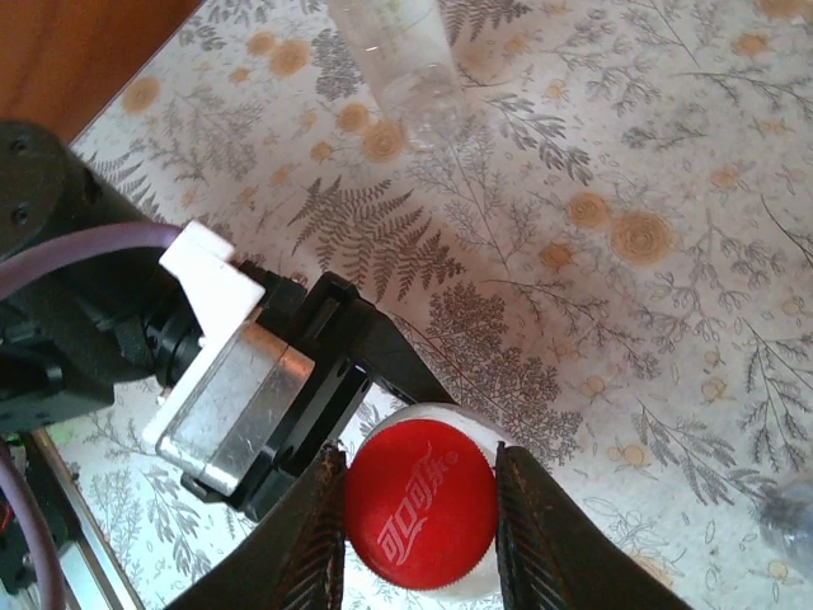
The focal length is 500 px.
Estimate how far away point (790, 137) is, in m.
0.323
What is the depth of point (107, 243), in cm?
13.2
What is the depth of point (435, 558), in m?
0.087
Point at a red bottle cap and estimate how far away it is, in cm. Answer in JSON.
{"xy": [419, 500], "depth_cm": 8.9}
